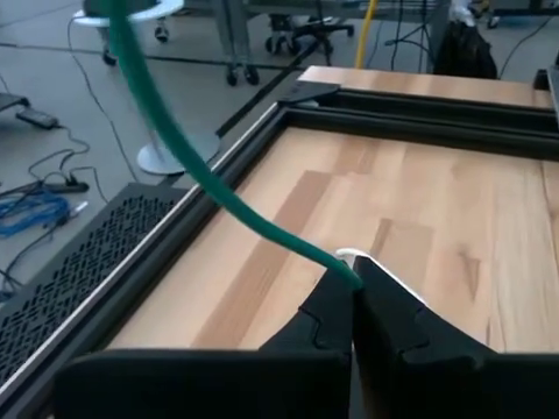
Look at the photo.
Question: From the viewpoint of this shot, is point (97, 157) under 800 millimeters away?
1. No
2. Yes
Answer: 1

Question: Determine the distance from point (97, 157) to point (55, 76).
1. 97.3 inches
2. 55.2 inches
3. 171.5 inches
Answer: 2

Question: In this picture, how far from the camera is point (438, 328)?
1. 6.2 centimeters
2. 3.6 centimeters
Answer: 1

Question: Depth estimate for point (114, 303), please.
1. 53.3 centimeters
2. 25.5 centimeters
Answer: 2

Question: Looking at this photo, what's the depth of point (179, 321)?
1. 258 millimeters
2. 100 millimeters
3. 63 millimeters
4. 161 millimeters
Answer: 1

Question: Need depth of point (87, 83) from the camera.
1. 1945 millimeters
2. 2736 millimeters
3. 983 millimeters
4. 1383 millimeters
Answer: 2

